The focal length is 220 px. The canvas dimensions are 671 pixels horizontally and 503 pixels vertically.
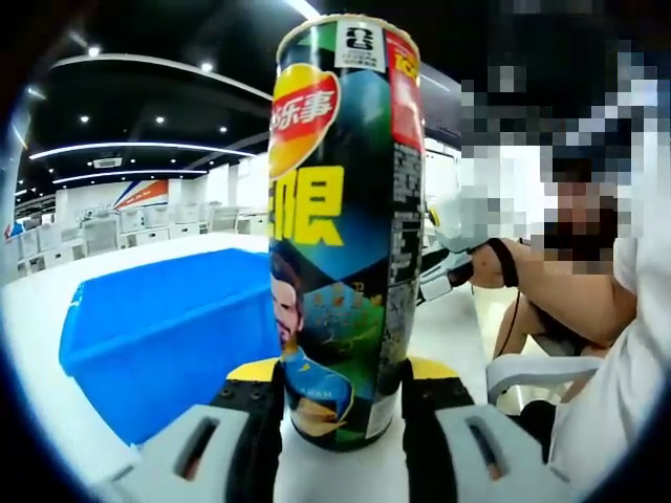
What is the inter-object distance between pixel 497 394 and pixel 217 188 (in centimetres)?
651.5

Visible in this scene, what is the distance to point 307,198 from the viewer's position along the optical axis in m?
0.065

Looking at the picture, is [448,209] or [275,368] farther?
[448,209]

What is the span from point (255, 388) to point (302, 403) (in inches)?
0.93

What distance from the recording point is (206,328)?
100mm

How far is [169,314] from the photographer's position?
0.193 m

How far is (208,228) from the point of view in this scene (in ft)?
7.400

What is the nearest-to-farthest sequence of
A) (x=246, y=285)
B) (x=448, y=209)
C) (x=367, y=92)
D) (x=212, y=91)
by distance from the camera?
1. (x=367, y=92)
2. (x=448, y=209)
3. (x=246, y=285)
4. (x=212, y=91)

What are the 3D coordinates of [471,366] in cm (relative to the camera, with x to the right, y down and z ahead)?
(11.2, 9.7, 15.2)

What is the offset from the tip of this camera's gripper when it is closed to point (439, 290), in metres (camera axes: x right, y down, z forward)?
(0.101, -0.014, 0.084)

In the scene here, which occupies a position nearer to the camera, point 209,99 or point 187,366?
point 187,366

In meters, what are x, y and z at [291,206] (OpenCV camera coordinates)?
(-0.016, -0.015, 0.068)

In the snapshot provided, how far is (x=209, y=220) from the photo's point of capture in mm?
2236

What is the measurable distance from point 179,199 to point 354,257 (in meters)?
6.948

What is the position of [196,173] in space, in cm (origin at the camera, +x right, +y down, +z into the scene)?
(-413.8, -230.5, 492.9)

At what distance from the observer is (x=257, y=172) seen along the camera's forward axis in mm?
5004

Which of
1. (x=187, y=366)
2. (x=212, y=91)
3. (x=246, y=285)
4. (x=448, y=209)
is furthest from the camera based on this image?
(x=212, y=91)

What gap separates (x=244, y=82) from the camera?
6.991ft

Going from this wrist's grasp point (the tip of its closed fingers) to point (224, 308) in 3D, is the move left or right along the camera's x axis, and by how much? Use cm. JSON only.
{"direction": "left", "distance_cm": 6.5}

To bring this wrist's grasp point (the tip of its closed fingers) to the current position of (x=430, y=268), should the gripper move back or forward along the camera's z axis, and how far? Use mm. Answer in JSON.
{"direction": "forward", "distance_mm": 108}

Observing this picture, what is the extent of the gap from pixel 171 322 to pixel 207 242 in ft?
2.635

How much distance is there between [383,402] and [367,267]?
6.3 cm

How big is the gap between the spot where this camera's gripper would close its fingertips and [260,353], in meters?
0.065

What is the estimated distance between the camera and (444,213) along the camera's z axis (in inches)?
8.53

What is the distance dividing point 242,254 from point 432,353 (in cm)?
24.8

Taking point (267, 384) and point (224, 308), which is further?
point (224, 308)

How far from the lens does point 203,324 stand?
9.9cm
